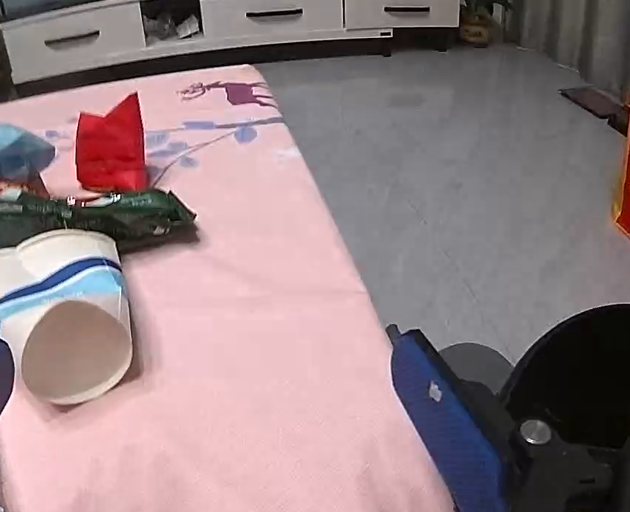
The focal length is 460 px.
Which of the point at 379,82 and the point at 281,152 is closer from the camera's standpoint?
the point at 281,152

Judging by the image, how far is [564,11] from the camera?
1.861m

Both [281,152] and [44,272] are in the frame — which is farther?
[281,152]

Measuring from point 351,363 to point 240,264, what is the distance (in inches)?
3.41

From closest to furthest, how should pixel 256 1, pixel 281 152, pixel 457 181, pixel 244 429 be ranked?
pixel 244 429 → pixel 281 152 → pixel 457 181 → pixel 256 1

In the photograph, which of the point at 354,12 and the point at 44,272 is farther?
the point at 354,12

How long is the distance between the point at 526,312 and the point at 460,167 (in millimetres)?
508

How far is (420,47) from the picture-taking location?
2011mm

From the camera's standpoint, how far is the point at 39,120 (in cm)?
40.6

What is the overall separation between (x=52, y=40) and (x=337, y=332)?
1823mm

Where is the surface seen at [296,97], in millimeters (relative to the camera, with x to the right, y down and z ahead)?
(-53, -539, 1509)

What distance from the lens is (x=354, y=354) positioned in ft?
0.676

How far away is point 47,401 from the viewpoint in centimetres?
16.9

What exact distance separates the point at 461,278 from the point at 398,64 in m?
1.280

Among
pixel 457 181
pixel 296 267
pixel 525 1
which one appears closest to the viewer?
pixel 296 267

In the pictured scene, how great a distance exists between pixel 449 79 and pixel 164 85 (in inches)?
60.12

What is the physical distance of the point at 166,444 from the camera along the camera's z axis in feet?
0.541

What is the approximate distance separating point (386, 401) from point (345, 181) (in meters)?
0.945

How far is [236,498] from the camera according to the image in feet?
0.495

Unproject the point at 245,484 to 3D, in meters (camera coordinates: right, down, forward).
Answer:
(-0.022, 0.086, 0.156)

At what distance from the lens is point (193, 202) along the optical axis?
0.294 metres

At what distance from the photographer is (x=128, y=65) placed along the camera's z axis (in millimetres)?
1658

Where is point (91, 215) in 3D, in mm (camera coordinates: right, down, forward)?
(-120, -21, 226)
